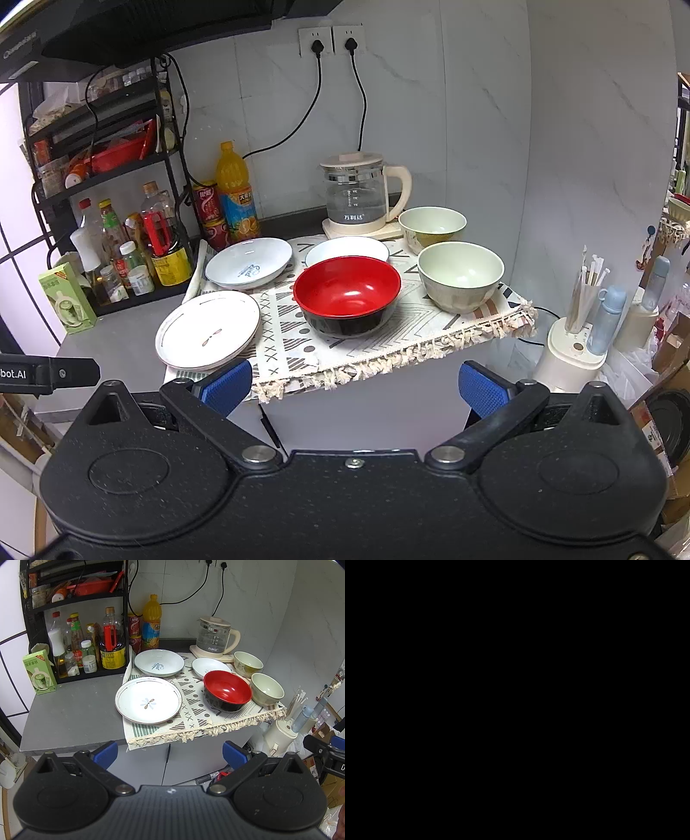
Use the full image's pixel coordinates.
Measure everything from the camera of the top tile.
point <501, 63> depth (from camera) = 0.813 metres.
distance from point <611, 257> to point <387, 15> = 1.005 metres.
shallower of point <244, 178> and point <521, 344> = Point <244, 178>.
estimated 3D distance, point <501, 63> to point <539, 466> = 1.195 metres.
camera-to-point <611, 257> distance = 0.796 metres.
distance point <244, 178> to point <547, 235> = 1.078 metres.
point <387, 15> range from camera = 0.654 metres.
